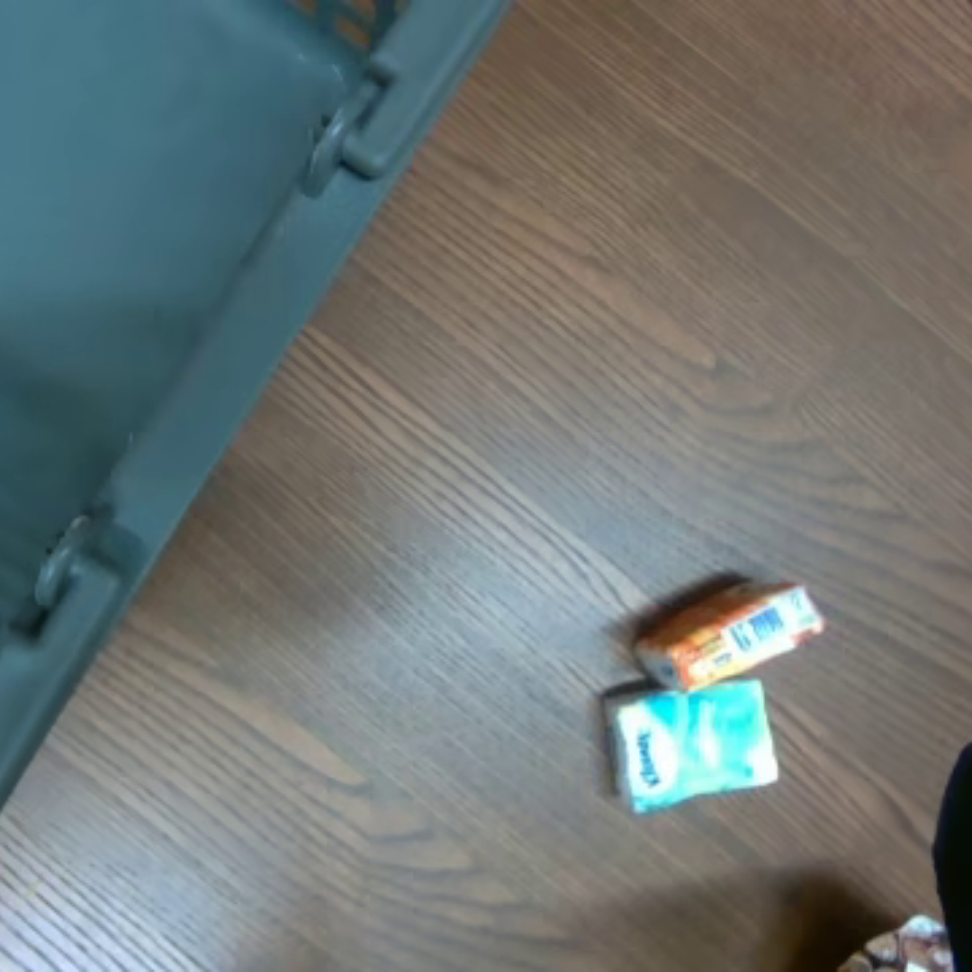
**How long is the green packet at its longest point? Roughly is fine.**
Roughly 76 mm.

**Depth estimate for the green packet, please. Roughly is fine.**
Roughly 426 mm.

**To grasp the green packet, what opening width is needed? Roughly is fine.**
Roughly 49 mm.

